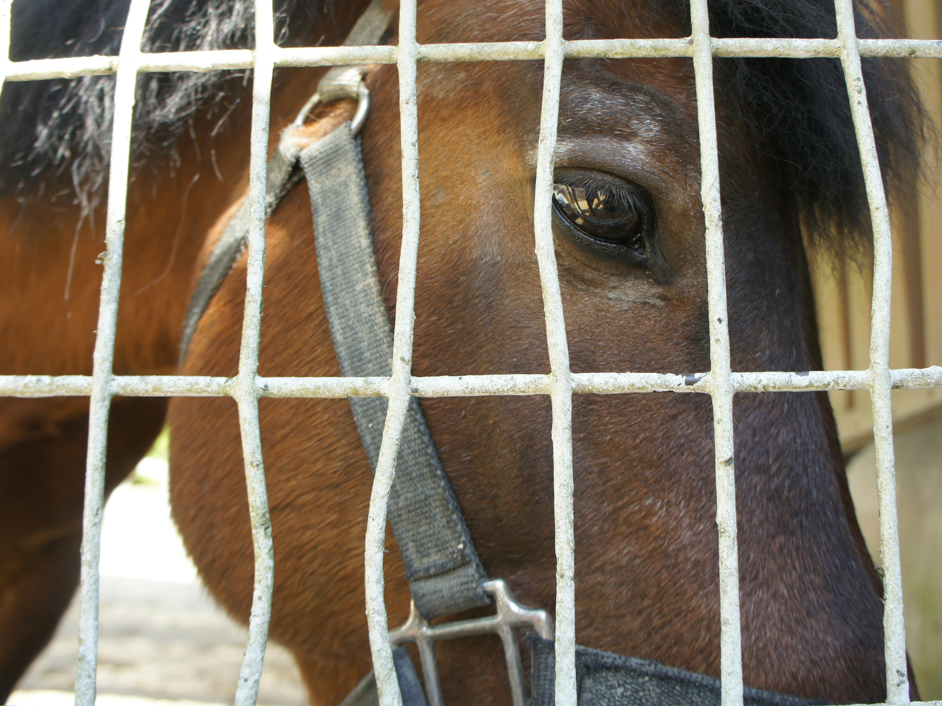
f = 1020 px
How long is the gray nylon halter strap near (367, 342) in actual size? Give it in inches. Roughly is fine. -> roughly 8 inches
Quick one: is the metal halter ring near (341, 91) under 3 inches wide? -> yes
